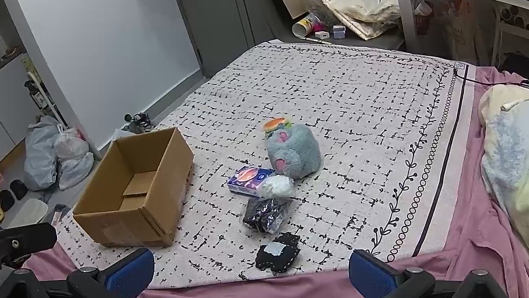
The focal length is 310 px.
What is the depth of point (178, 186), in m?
0.497
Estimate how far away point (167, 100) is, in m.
1.776
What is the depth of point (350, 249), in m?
0.361
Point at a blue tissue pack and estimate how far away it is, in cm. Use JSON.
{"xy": [246, 180], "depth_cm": 47.5}
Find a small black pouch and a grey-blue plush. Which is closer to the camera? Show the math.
Small black pouch: at (278, 257), depth ~ 35.8 cm
Grey-blue plush: at (295, 151), depth ~ 43.7 cm
Comparison: 35.8 < 43.7
Closer to the camera: small black pouch
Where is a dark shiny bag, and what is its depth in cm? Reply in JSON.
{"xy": [266, 215], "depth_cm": 40.1}
